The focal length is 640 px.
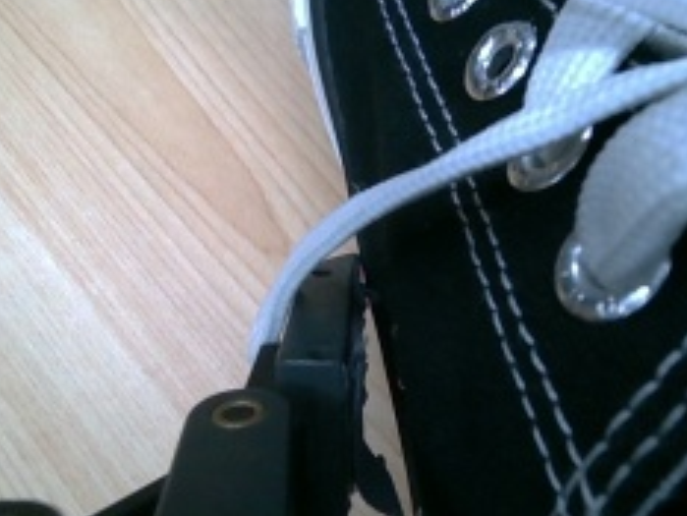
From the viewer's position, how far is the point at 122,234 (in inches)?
5.75

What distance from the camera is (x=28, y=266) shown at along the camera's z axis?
149mm

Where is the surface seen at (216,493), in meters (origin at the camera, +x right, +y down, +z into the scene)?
(-0.012, 0.022, 0.060)

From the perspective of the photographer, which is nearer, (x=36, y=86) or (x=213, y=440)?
(x=213, y=440)

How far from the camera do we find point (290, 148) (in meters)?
0.143

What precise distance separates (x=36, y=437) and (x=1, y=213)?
0.170 feet

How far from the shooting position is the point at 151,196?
14.7 centimetres

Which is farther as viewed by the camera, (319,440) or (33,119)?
(33,119)

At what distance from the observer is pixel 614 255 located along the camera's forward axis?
0.059 m

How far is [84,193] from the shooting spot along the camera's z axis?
0.492 feet

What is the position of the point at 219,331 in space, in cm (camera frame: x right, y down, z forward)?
(-2.6, 1.6, 13.7)

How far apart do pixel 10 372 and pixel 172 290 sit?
0.131ft

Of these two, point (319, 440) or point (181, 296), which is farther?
point (181, 296)

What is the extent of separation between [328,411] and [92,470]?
8.1cm

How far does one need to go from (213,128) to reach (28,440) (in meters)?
0.078

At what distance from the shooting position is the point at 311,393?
3.07 inches

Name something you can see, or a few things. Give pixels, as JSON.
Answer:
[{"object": "black canvas sneaker", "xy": [532, 349]}]

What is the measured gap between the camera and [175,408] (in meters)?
0.135
